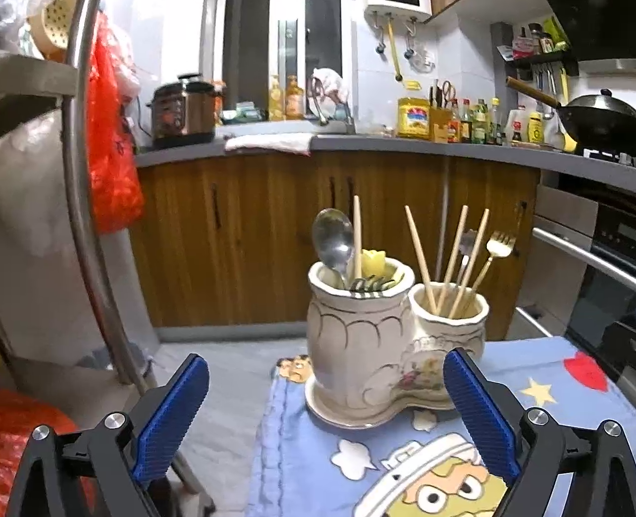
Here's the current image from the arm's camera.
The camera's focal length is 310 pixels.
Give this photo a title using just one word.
Kitchen
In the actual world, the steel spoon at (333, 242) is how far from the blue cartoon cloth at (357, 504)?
22.4cm
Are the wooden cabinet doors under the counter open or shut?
The wooden cabinet doors are shut.
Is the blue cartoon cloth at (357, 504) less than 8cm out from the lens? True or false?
False
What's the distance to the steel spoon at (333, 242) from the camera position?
25.8cm
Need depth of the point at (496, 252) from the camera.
27.2cm
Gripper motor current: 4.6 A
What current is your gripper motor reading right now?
It reads 4.6 A.
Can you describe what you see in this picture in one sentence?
A white ceramic utensil holder with cutlery and chopsticks stands on a blue cartoon-print cloth between my gripper's fingers, with a kitchen counter and wooden cabinets behind it.
